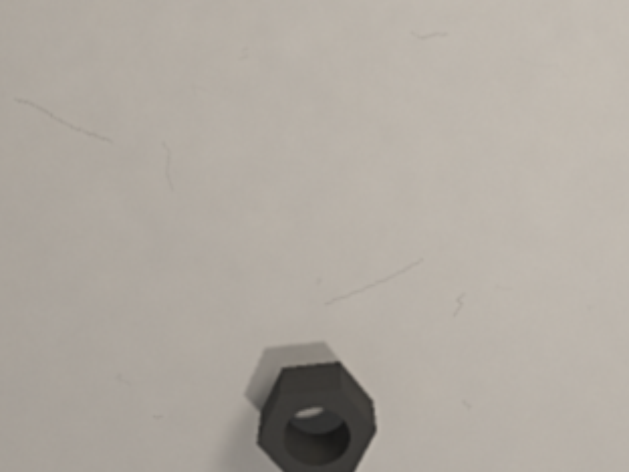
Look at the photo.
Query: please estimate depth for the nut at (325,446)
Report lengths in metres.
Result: roughly 0.208 metres
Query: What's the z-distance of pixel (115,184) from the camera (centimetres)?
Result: roughly 19.0 centimetres
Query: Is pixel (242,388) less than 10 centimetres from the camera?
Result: nope
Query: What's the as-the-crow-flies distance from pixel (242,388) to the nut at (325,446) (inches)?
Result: roughly 1.0 inches
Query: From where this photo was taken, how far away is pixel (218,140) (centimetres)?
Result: roughly 18.6 centimetres
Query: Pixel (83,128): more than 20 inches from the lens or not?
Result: nope
